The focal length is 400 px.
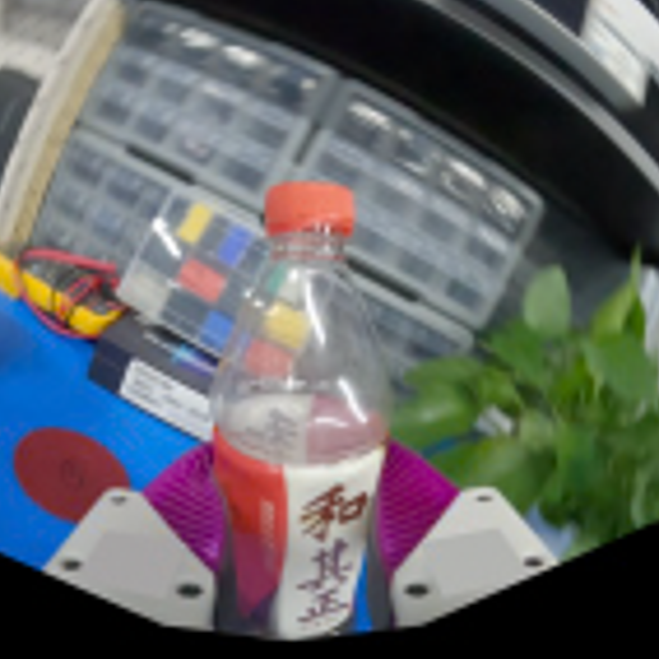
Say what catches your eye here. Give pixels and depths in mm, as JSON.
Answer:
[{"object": "green plant", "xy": [610, 406], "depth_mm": 323}]

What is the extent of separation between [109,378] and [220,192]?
234mm

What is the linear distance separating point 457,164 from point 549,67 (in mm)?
170

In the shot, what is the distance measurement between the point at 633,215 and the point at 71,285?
2.279 feet

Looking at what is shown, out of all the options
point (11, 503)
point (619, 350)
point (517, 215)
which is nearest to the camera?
point (11, 503)

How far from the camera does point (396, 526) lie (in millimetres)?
95

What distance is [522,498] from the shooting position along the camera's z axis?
0.216m

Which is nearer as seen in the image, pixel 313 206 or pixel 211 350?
pixel 313 206

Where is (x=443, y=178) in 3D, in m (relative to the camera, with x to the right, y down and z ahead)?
(0.131, -0.165, 0.420)

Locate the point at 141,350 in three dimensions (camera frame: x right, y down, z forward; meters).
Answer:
(-0.171, 0.023, 0.346)

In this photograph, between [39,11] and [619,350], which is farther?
[39,11]

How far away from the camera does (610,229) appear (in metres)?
0.532

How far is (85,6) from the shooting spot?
0.950 feet

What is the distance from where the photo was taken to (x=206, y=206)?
38.5 centimetres

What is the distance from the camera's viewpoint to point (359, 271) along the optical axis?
0.449 metres

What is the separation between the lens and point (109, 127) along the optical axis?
38.9cm

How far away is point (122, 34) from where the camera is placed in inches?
13.80

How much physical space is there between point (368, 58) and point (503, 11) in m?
0.247
